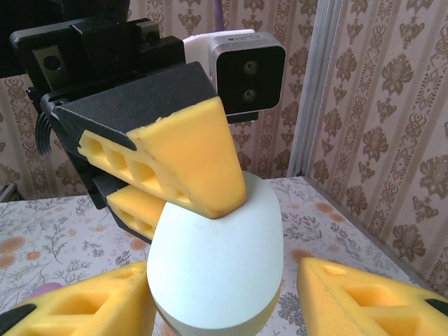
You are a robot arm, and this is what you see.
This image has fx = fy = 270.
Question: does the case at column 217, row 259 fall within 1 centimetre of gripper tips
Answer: No

